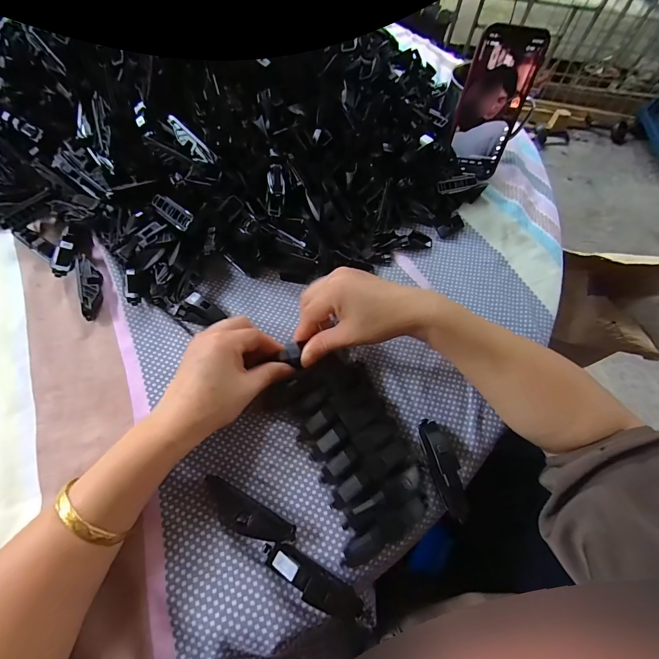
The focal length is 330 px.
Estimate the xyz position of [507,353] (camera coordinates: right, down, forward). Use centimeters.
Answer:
(14.6, 2.0, 26.9)

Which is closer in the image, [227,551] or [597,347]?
[227,551]

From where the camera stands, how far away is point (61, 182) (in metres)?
0.393

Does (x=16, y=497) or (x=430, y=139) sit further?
(x=430, y=139)

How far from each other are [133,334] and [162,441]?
0.483 feet

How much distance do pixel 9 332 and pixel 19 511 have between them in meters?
0.165

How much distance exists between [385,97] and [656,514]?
48.4 centimetres

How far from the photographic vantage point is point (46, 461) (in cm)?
26.5

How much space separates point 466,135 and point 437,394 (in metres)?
0.358

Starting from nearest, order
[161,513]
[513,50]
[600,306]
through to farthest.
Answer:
[161,513]
[513,50]
[600,306]

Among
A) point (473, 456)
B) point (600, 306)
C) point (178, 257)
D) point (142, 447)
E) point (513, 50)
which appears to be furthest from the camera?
point (600, 306)

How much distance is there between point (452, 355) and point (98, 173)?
435 mm

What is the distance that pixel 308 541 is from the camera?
0.254m

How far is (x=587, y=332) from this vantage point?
0.818 meters

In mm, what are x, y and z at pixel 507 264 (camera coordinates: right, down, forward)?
(215, -78, 396)

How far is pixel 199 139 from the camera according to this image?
36.0cm

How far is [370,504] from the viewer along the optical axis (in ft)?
0.827

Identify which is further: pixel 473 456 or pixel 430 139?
pixel 430 139

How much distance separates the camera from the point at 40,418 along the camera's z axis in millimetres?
281

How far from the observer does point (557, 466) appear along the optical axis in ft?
0.871

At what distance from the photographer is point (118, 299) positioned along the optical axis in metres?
0.347

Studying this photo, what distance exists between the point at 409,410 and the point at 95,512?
24.7 cm

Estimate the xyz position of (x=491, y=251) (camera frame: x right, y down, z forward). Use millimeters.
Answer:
(201, -96, 406)
